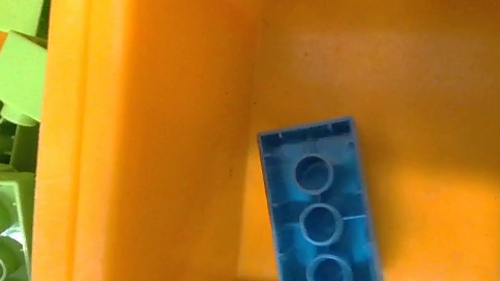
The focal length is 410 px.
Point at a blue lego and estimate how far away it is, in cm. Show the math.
Location: (330, 279)
Edges: (274, 236), (371, 219)
Size in the image = sqrt((371 - 274)^2 + (236 - 219)^2) = 98 px
Real size ≈ 3.2 cm
Distance from the camera = focal length * real size / size in the image = 410 * 3.2 / 98 = 13.4 cm
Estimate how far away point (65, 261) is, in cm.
9.2
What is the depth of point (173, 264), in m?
0.117
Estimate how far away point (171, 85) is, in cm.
10.7
